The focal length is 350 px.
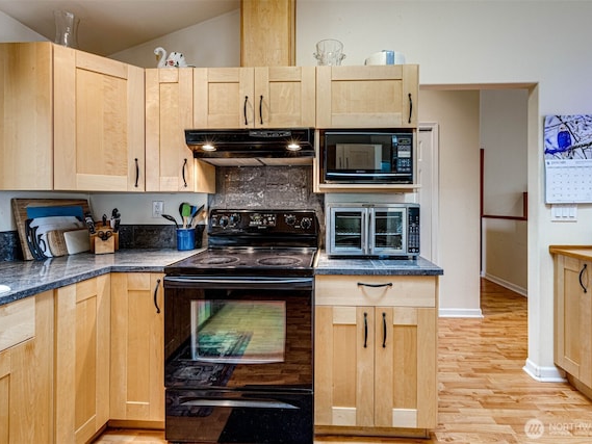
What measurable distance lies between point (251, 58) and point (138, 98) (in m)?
0.73

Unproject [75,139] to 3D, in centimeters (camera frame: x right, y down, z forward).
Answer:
(-119, -44, 186)

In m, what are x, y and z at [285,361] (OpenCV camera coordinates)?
(-0.05, 0.67, 1.69)

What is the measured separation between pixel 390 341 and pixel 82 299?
4.84 feet

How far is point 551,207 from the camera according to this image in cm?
241

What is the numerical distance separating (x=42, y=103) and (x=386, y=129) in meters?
1.84

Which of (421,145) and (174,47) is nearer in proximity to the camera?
(174,47)

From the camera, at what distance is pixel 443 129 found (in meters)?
3.81

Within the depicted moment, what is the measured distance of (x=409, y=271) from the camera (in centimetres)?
175

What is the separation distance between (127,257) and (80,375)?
66 centimetres

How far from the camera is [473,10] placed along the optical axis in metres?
2.37

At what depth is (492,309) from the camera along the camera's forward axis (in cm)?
415

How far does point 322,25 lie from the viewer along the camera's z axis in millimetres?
2404

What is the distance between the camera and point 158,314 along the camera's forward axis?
177 cm

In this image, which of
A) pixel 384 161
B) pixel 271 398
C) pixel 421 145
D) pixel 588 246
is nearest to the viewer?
pixel 271 398

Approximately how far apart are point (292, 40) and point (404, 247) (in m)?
1.54

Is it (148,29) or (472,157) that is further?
(472,157)

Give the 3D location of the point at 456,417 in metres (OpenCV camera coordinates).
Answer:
(0.90, 1.10, 2.01)

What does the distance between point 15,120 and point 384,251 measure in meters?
2.09

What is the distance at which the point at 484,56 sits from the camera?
7.82ft

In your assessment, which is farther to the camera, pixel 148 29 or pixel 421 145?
pixel 421 145

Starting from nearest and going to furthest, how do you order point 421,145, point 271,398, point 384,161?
point 271,398, point 384,161, point 421,145

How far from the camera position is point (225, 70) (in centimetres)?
207
